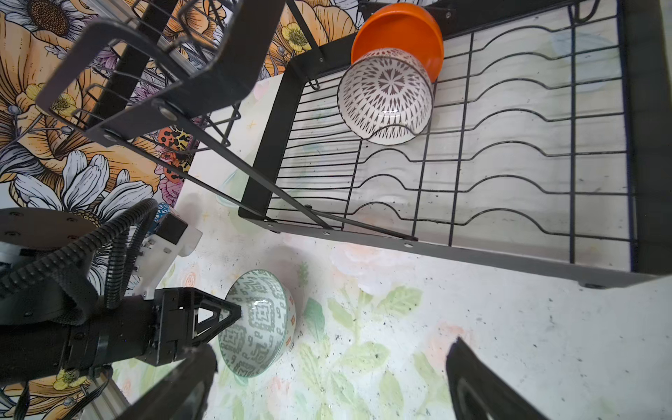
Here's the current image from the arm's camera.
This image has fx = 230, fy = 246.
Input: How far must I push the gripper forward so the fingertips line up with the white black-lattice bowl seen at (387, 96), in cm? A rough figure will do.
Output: Still 29 cm.
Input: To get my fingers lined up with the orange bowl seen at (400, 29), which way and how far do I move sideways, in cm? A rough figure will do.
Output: 9 cm right to line up with the orange bowl seen at (400, 29).
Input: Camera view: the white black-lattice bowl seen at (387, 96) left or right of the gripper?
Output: Right for the white black-lattice bowl seen at (387, 96).
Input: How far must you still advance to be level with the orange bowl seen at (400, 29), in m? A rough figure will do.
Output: 0.28 m along the approach axis.
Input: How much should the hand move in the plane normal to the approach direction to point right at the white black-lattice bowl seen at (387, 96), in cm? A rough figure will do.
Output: The sideways and vertical offset from the gripper's axis to the white black-lattice bowl seen at (387, 96) is 8 cm right and 9 cm up.
